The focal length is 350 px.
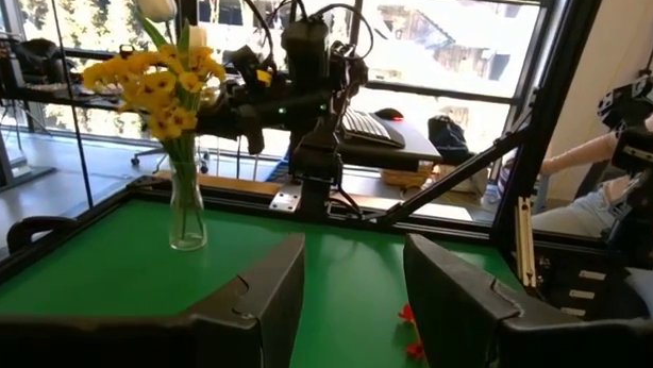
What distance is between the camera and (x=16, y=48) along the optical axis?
1.947 m

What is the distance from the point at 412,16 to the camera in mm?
3114

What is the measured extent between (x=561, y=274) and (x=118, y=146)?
149.86 inches

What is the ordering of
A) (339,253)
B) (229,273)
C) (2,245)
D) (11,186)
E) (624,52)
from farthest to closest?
1. (624,52)
2. (11,186)
3. (2,245)
4. (339,253)
5. (229,273)

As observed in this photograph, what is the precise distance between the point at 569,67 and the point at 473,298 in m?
0.603

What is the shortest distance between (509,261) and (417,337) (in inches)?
11.41

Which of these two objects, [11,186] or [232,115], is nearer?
[232,115]

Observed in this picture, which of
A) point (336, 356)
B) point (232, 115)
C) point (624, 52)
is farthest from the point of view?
point (624, 52)

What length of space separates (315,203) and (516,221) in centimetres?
36.0

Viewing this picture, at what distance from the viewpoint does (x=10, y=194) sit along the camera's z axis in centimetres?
236.7

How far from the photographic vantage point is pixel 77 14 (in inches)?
118.14

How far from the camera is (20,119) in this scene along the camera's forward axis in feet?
11.043

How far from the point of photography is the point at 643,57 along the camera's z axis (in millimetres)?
2728

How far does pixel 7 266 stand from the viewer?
1.452 ft

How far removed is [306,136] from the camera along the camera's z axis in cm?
60.9

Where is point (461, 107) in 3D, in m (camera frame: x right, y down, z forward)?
(1.292, -0.731, 3.318)

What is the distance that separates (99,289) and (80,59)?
356.2cm

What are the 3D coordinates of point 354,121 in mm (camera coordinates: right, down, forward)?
(86, -191, 1063)

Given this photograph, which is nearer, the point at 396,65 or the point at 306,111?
the point at 306,111

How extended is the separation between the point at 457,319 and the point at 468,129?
3.620 metres

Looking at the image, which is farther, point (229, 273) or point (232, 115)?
point (229, 273)

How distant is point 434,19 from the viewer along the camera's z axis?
3101 millimetres

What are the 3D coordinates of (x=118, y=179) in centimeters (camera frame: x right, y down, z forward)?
(-167.2, -3.8, 274.5)
